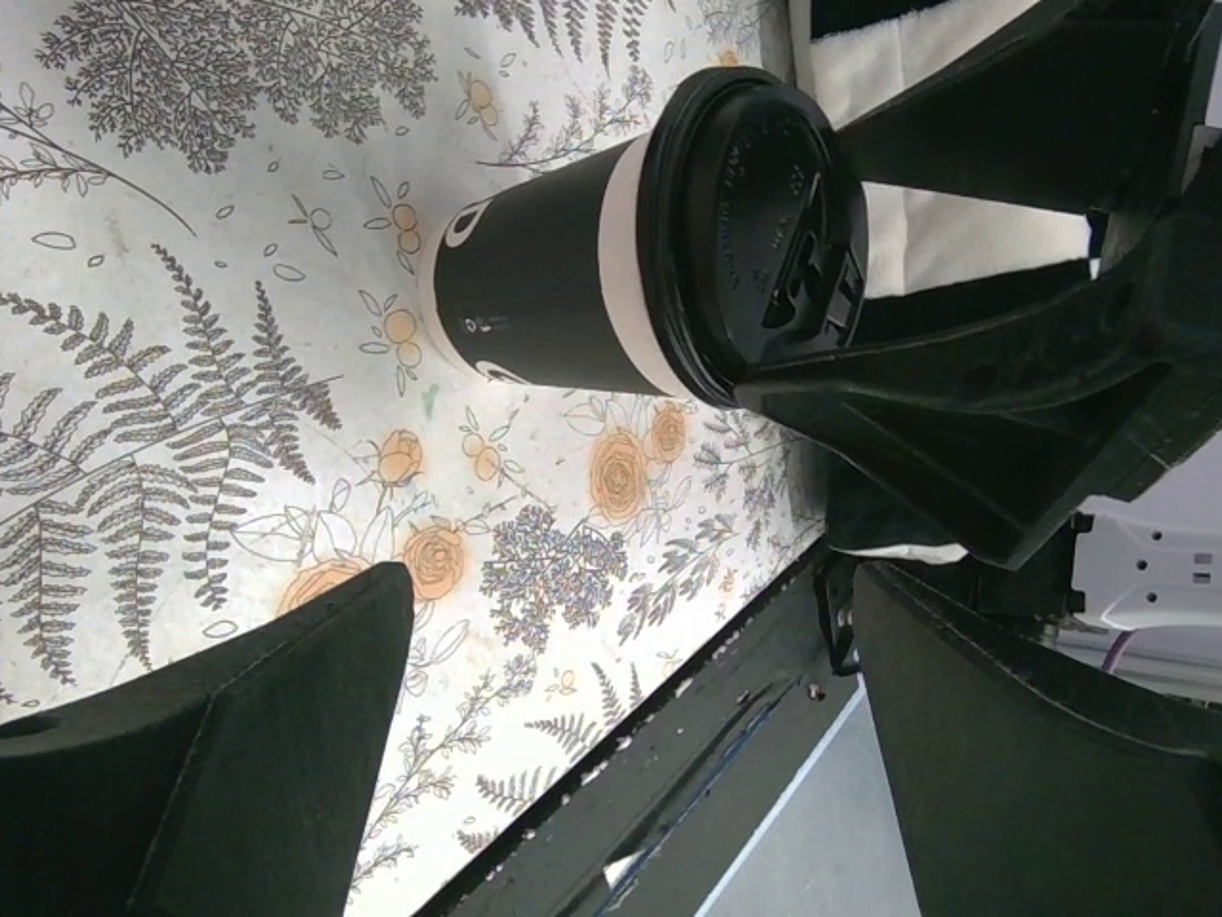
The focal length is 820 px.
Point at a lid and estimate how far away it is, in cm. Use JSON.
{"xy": [753, 211], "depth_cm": 20.5}
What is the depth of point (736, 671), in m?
0.455
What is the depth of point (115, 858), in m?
0.065
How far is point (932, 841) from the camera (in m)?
0.110
